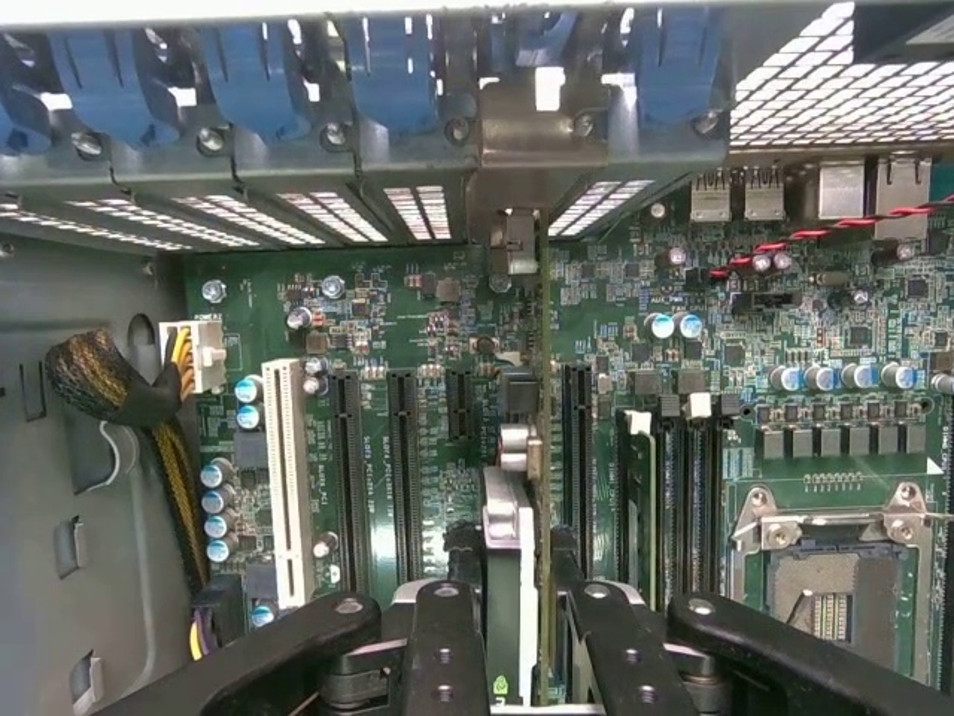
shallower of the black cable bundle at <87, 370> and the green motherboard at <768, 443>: The black cable bundle.
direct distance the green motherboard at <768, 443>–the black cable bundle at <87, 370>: 21 cm.
